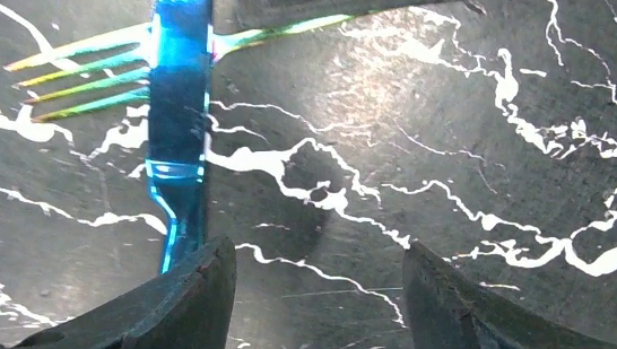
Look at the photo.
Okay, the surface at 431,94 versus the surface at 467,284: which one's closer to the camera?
The closer one is the surface at 467,284.
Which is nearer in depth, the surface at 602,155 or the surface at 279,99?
Should be the surface at 279,99.
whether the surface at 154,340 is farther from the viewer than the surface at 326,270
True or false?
false
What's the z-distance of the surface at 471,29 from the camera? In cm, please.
Around 18.2 cm.
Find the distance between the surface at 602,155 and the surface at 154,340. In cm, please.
The distance is about 20.3 cm.
